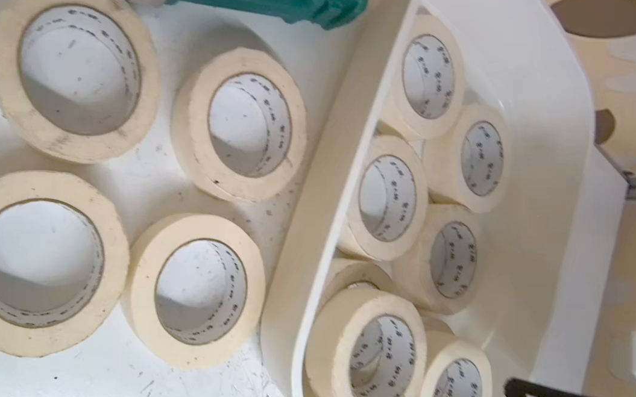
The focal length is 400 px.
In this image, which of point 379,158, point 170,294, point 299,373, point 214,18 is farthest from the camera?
point 379,158

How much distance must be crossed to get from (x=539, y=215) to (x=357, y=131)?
331mm

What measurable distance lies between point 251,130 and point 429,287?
252 millimetres

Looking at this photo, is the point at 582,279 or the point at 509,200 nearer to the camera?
the point at 509,200

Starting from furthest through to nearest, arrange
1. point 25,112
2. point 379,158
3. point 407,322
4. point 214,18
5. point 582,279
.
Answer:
point 582,279, point 379,158, point 407,322, point 214,18, point 25,112

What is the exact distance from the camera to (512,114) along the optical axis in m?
0.591

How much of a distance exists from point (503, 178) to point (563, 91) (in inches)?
4.43

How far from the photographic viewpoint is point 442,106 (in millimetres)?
495

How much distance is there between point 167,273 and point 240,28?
0.215 meters

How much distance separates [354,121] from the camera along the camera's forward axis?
357 mm

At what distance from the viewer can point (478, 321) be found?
57.1 cm

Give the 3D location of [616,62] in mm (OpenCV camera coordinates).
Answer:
(386, -168, 679)

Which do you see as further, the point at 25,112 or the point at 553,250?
the point at 553,250

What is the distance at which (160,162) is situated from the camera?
316 millimetres

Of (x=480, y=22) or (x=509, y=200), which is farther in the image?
(x=509, y=200)

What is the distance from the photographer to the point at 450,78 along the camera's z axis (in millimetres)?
499

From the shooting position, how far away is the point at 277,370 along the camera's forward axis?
0.318 meters

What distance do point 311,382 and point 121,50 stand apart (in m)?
0.301

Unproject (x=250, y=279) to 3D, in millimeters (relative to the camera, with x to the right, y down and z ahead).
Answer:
(-57, 63, 330)

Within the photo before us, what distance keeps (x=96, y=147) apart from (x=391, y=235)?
0.998 feet

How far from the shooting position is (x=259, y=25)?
1.243ft

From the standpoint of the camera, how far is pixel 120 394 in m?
0.289

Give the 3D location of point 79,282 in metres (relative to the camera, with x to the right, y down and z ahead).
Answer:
(-0.181, 0.060, 0.272)
